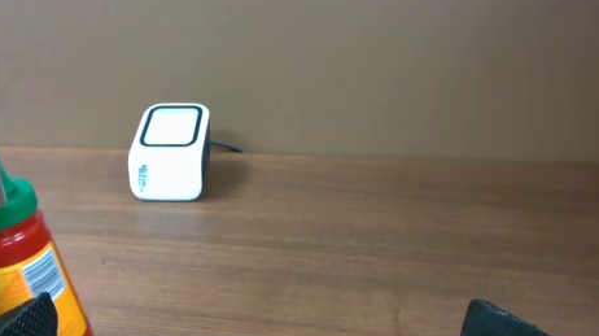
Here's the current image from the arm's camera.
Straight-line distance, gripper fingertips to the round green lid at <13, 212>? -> The fingertips are 180 mm from the round green lid at <13, 212>.
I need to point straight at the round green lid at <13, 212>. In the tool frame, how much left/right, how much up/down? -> The sideways and vertical offset from the gripper's axis to the round green lid at <13, 212> is 130 mm left and 43 mm down.
